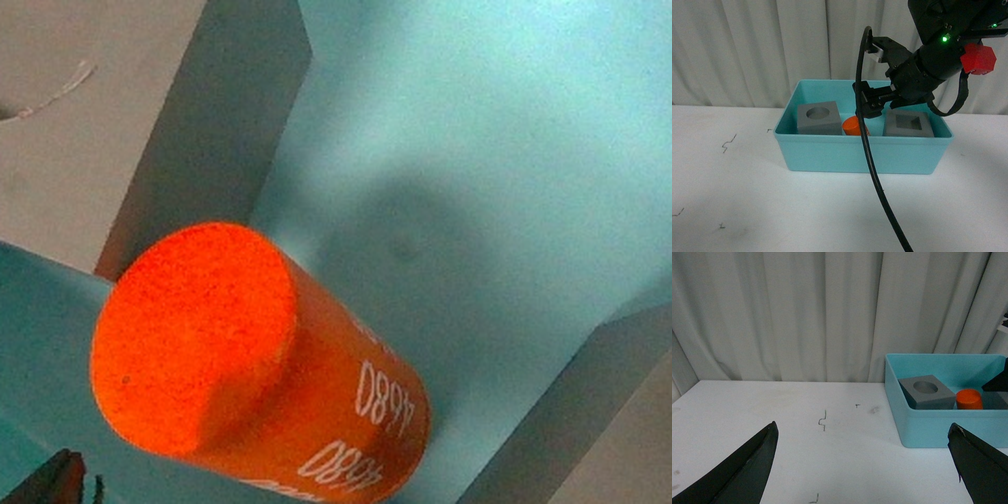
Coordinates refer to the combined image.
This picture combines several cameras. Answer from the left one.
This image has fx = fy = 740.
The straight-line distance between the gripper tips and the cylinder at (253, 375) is 0.02 m.
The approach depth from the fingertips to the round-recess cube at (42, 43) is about 0.09 m.
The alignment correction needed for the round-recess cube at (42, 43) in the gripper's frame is 0.07 m to the left and 0.04 m up.
